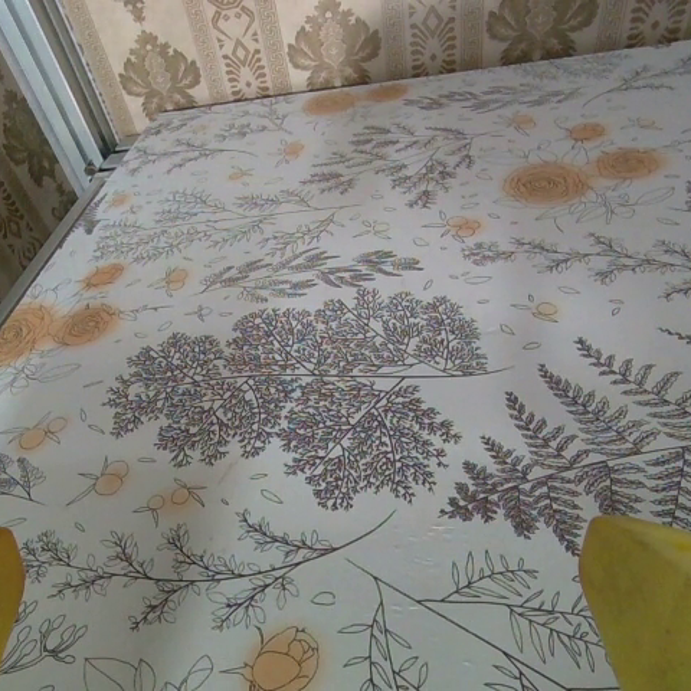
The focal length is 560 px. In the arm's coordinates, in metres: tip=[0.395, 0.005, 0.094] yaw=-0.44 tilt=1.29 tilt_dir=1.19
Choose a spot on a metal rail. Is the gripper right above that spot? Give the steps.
Metal rail: pixel (39, 58)
Going straight down, the gripper lands: below the image
Gap right in the image ≈ -0.190 m
Gap up in the image ≈ 0.403 m
Image right, in the arm's axes = (cos(yaw), sin(yaw)) = (cos(-0.44), sin(-0.44)) = (0.905, -0.426)
Image up, in the arm's axes = (-sin(yaw), cos(yaw)) = (0.426, 0.905)
Move = gap right × image right + gap up × image up = -0.190 × (0.905, -0.426) + 0.403 × (0.426, 0.905) = (0.000, 0.446) m
Target = tip + move = (0.395, 0.005) + (0.000, 0.446) = (0.395, 0.451) m
Distance to move = √(0.000² + 0.446²) = 0.446 m
Lined up (within 0.02 m)? 0.446 ≥ 0.02, so no
